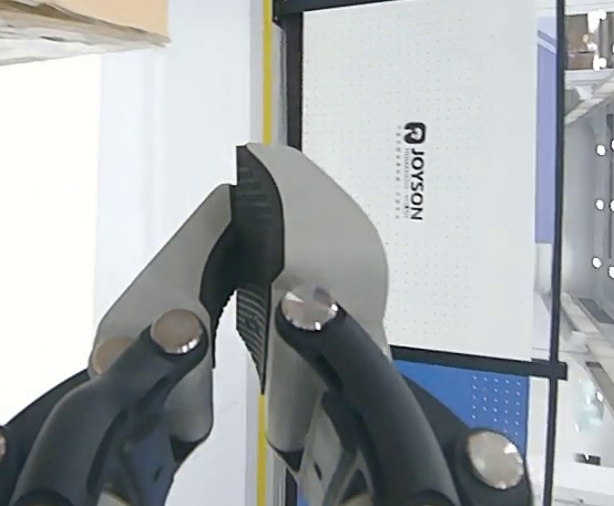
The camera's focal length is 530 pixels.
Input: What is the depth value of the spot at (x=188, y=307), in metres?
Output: 0.092 metres.
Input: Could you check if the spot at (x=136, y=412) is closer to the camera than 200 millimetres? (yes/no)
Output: Yes.
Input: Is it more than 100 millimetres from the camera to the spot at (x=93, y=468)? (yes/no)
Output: No.
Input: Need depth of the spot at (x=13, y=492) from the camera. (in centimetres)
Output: 7.0 centimetres.
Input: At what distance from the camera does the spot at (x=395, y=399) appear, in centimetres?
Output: 7.9 centimetres.
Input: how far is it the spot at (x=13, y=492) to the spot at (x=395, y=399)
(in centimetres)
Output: 5.1 centimetres.
